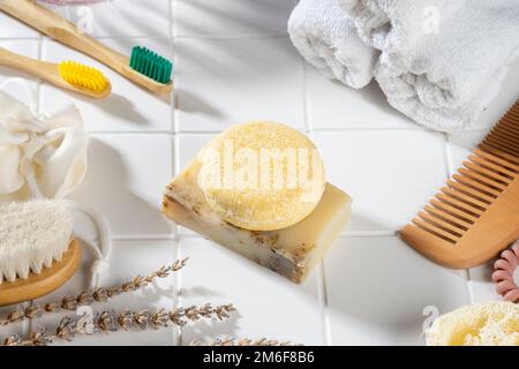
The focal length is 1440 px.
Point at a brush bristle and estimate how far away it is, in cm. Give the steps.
Pixel: (83, 76)
Opposite edges: (60, 67), (107, 87)
Apparent size = √((107 − 60)² + (87 − 67)²) = 51 px
Real size ≈ 2.8 cm
Distance = focal length × real size / apparent size = 1440 × 2.8 / 51 = 79.1 cm
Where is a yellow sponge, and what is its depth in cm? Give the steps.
Pixel: (262, 175)
Opposite edges: (202, 168), (324, 182)
Apparent size = √((324 − 202)² + (182 − 168)²) = 123 px
Real size ≈ 6.2 cm
Distance = focal length × real size / apparent size = 1440 × 6.2 / 123 = 72.6 cm
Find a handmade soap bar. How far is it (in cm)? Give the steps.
Pixel: (260, 245)
Opposite edges: (163, 203), (331, 242)
Apparent size = √((331 − 163)² + (242 − 203)²) = 172 px
Real size ≈ 8.8 cm
Distance = focal length × real size / apparent size = 1440 × 8.8 / 172 = 73.7 cm
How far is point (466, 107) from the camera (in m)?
0.796
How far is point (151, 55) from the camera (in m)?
0.815
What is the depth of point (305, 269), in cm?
72.8
